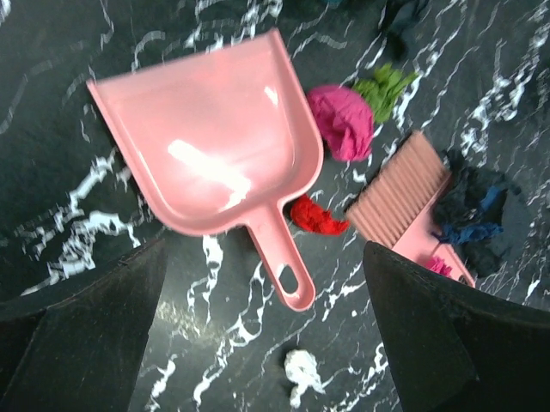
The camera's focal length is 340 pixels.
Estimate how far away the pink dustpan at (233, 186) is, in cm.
25.1
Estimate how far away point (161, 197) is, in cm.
24.7
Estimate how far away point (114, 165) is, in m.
0.23
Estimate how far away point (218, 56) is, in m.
0.26
